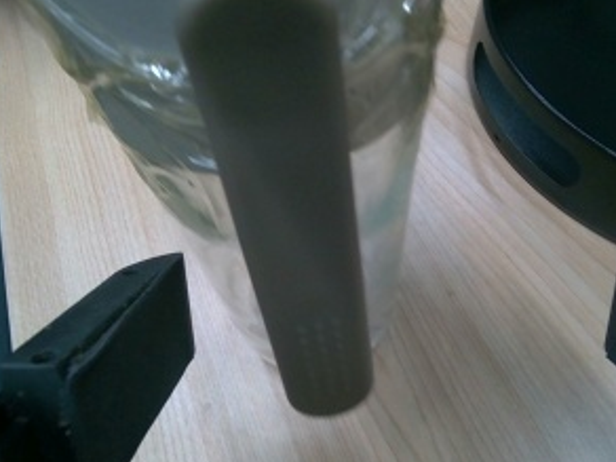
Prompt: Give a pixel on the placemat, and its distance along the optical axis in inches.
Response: No placemat in view

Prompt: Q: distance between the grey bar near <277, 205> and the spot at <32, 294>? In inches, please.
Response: 7.0

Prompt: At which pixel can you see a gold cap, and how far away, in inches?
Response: Not visible

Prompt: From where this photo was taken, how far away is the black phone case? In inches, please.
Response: No black phone case in this image

